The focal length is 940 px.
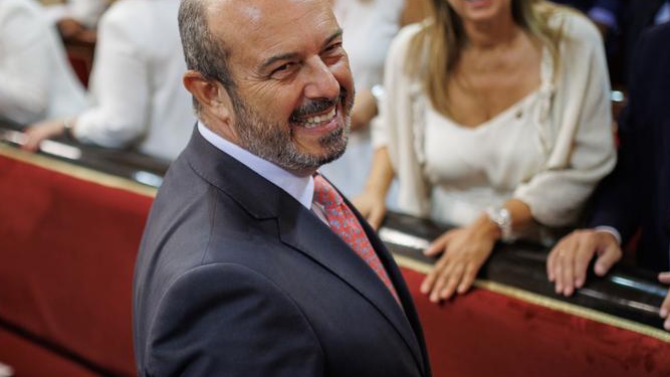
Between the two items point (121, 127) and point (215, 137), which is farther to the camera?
point (121, 127)

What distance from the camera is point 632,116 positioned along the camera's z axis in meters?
2.00

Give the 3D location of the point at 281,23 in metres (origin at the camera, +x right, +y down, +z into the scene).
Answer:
(-0.06, -0.19, 1.10)

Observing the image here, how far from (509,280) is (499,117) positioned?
48 centimetres

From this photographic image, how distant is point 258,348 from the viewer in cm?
100

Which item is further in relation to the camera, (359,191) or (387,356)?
(359,191)

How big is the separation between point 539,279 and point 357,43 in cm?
122

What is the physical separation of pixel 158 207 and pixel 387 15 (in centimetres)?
172

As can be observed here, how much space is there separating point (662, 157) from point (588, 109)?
200 mm

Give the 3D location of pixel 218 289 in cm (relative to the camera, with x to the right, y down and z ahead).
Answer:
(-13, 11, 100)

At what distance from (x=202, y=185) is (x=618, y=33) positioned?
2.61 metres

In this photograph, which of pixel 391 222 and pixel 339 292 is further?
pixel 391 222

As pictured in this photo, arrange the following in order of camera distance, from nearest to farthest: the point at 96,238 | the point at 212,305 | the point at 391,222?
the point at 212,305
the point at 391,222
the point at 96,238

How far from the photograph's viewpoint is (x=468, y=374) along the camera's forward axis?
1806 mm

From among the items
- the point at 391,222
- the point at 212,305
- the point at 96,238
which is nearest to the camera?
the point at 212,305

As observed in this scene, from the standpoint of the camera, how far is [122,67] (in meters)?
2.72

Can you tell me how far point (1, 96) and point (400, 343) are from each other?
2251mm

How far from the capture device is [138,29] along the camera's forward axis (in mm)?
2707

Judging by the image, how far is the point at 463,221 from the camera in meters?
2.25

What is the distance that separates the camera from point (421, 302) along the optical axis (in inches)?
72.0

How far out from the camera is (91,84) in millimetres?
3357

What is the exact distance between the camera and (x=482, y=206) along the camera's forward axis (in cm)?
222

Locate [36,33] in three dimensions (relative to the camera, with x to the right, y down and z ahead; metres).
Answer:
(-0.99, -0.52, 3.05)
